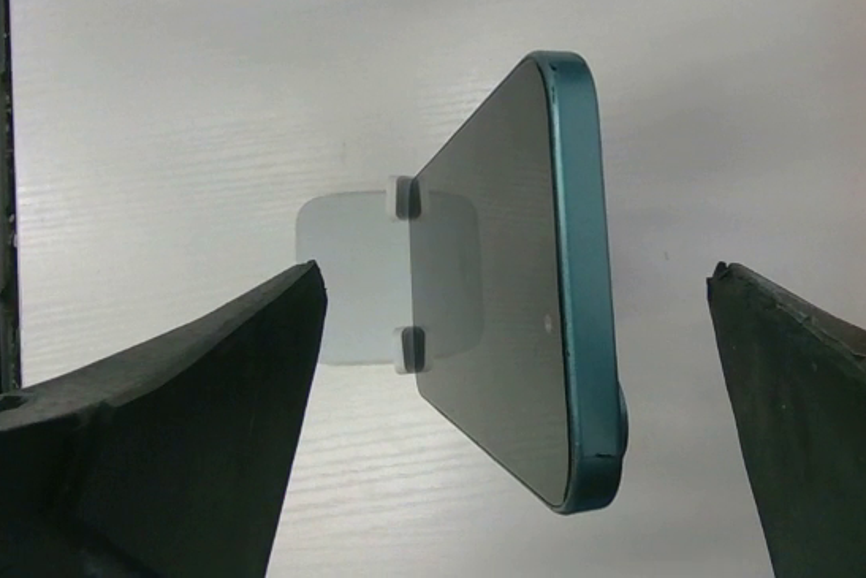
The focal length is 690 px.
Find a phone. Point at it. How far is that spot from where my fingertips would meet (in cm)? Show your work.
Where the fingertips would meet: at (516, 277), depth ≈ 15.0 cm
Phone: at (510, 292), depth ≈ 12.0 cm
Ahead = object depth − fingertip depth = 12.0 − 15.0 = -3.0 cm
Right of the fingertips ≈ -0.1 cm
Down from the fingertips ≈ -0.1 cm
Straight-line distance = √(ahead² + right² + down²) = √((-3.0)² + (-0.1)² + (-0.1)²) = 3.0 cm
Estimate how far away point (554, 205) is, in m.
0.097
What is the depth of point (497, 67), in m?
0.285
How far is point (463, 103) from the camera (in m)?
0.284
